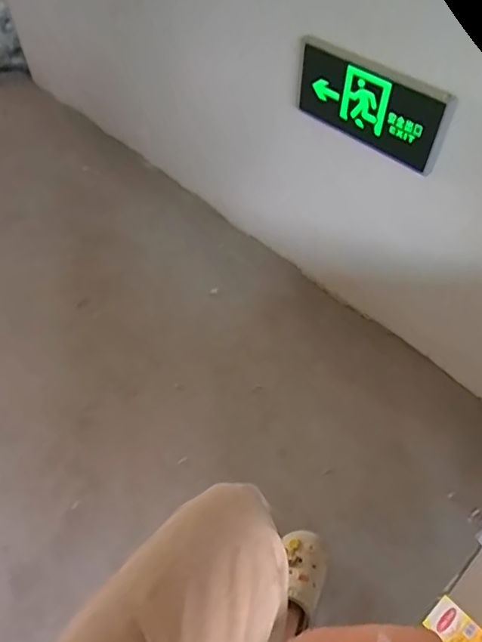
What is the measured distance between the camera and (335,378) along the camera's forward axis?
1145mm

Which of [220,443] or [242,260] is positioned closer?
[220,443]

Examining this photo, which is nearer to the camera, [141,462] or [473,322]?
[141,462]

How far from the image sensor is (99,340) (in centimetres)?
137.5

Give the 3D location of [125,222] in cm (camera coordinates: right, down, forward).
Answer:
(-35.3, -30.0, 147.1)

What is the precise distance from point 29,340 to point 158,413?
0.531m

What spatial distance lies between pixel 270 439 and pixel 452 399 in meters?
0.440

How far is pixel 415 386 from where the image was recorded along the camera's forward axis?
1148mm

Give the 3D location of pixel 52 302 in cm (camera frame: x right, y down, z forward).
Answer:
(-52.2, -5.1, 133.7)

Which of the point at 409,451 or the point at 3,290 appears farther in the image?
the point at 3,290

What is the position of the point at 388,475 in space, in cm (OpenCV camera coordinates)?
(31.5, 33.0, 103.2)

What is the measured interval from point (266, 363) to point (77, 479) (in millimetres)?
487

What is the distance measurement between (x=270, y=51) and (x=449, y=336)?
0.932m

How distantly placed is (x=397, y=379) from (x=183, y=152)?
938 mm

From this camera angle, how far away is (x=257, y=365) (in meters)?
1.148

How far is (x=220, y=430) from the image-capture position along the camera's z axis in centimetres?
108.5

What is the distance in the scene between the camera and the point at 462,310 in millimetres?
1208

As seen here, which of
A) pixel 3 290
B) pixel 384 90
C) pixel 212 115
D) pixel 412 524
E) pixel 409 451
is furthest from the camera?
pixel 212 115

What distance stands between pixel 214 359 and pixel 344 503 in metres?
0.427

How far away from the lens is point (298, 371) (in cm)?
114.5

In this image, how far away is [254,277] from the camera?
1.360 m

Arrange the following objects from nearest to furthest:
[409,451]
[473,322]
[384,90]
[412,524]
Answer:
[384,90] → [412,524] → [409,451] → [473,322]

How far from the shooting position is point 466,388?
1154mm
